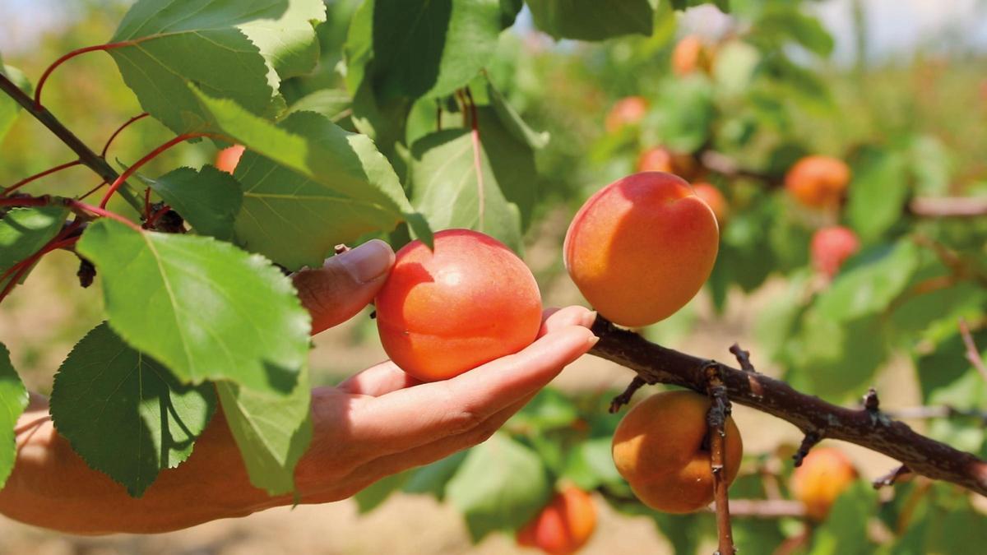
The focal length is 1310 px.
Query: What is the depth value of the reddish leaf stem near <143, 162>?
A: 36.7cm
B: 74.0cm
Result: A
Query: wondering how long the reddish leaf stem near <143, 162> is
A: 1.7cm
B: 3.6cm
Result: B
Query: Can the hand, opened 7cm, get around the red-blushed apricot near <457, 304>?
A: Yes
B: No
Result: A
